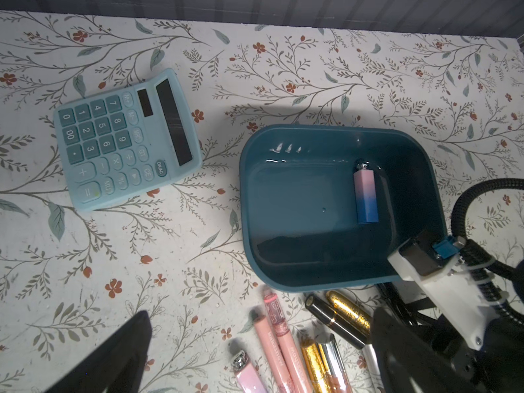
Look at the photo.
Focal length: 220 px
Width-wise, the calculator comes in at 14.7 centimeters.
